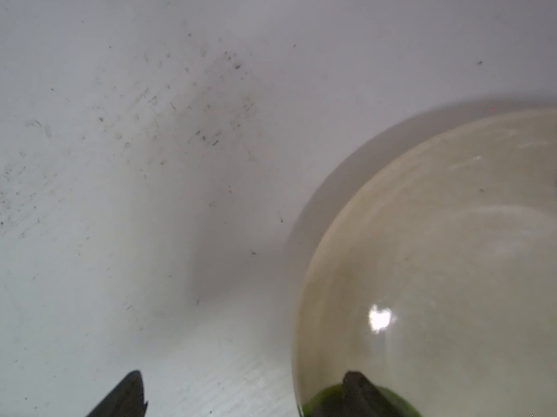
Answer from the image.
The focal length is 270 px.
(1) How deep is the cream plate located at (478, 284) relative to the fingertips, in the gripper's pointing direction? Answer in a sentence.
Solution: Looking down the gripper's axis, the fingertips are behind the cream plate located at (478, 284) by 2.1 centimeters.
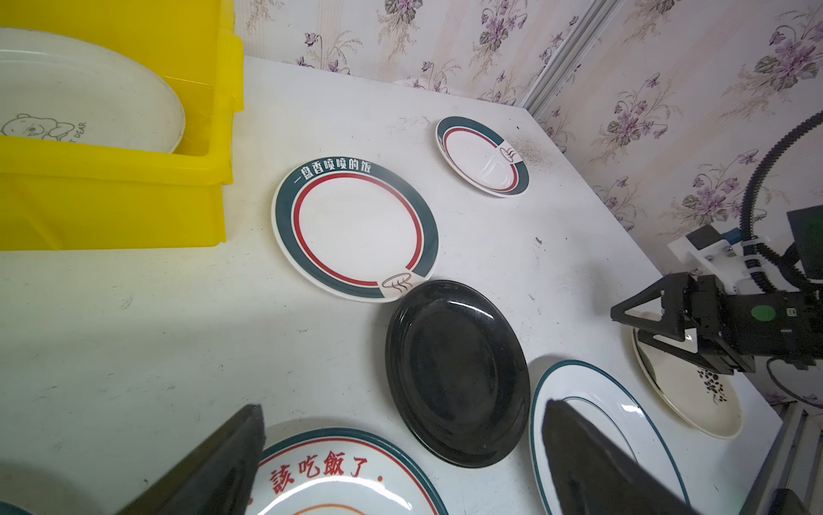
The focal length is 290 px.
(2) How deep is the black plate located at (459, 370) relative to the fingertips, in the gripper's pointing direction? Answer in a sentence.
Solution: Looking down the gripper's axis, the fingertips are behind the black plate located at (459, 370) by 13.7 centimeters.
